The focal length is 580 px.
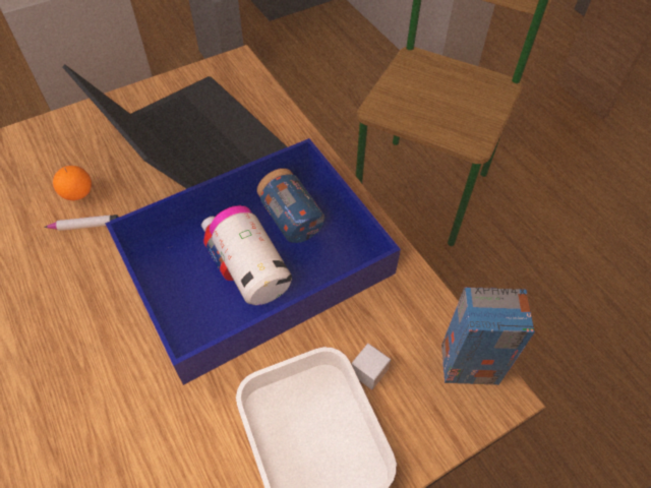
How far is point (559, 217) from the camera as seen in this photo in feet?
7.127

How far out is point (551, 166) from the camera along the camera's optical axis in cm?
232.3

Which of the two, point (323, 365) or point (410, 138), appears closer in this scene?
point (323, 365)

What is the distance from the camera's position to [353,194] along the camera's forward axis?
3.331 ft

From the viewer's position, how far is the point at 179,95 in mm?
1257

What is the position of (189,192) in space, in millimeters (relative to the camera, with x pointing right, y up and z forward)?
(-240, 91, 1019)

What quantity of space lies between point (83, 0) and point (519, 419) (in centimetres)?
212.9

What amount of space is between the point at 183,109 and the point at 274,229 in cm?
37.5

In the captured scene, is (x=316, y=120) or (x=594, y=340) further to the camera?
(x=316, y=120)

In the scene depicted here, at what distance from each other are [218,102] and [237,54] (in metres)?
0.184

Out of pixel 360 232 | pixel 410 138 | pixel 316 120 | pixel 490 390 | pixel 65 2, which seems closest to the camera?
pixel 490 390

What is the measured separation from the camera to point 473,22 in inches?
95.62

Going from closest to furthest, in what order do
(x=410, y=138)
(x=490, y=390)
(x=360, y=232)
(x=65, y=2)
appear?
(x=490, y=390) → (x=360, y=232) → (x=410, y=138) → (x=65, y=2)

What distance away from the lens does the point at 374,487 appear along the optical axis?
31.56 inches

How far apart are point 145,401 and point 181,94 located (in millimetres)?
687

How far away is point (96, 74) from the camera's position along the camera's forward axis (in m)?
2.410

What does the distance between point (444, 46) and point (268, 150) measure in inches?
61.50

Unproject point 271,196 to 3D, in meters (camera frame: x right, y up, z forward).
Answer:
(-0.095, 0.083, 1.006)

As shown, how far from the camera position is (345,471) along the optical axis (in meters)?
0.814

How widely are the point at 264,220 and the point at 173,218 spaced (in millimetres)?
166

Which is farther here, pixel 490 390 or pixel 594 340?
pixel 594 340

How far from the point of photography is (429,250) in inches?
81.78

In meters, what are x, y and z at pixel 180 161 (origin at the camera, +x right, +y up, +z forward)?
(-0.288, 0.165, 1.143)
